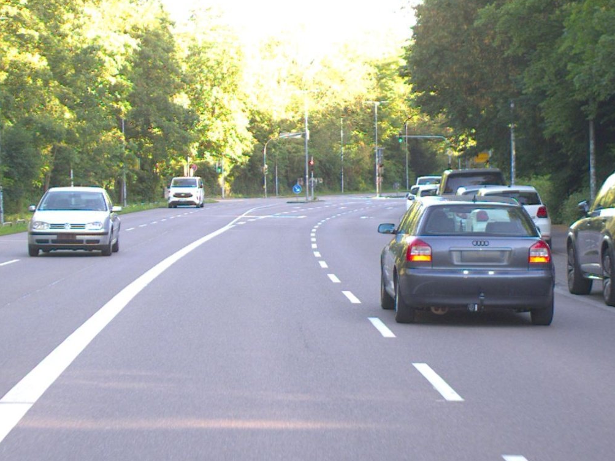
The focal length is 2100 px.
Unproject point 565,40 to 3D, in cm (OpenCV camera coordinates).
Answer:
(697, -509, 5685)

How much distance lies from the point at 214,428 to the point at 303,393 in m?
2.29

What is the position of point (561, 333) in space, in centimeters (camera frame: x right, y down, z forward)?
(259, 105, 2152)

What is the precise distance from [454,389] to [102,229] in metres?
28.4

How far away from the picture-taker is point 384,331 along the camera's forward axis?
21.1m

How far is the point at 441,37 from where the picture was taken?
68.6 m

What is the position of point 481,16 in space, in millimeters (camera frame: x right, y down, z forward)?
(5577, -6811, 67548)

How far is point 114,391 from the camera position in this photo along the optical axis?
15.0m

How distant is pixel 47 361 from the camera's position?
17.3 metres

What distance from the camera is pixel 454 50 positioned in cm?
7324

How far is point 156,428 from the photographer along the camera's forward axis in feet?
42.2

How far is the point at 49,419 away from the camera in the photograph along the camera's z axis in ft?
43.2

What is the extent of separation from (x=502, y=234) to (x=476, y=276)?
501mm

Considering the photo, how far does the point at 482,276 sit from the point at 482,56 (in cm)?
4579

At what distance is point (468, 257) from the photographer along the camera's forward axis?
2151 cm

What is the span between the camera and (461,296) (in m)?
21.6
